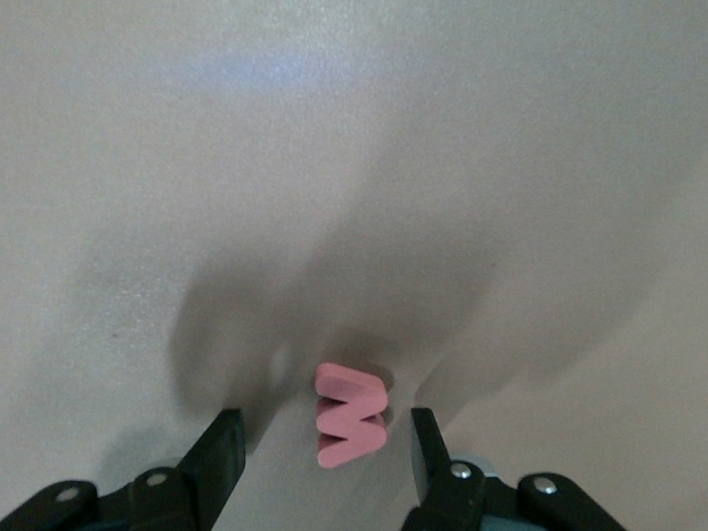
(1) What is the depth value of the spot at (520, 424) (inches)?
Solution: 6.4 inches
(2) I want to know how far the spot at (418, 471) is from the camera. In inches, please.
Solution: 5.4 inches
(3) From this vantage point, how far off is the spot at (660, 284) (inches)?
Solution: 6.0 inches
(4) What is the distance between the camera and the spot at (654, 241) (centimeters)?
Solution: 14.9 centimeters
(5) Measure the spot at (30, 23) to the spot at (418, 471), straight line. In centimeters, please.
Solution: 16.7 centimeters
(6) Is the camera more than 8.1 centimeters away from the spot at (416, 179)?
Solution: yes
